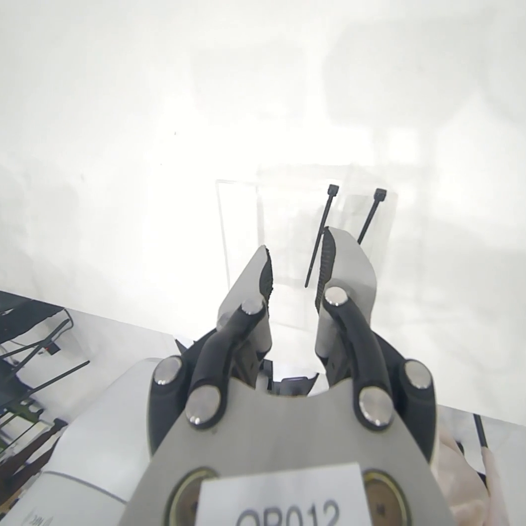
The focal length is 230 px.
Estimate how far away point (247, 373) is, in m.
0.075
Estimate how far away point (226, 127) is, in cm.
14.7
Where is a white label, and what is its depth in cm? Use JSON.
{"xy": [328, 495], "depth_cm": 5.6}
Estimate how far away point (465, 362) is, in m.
0.170
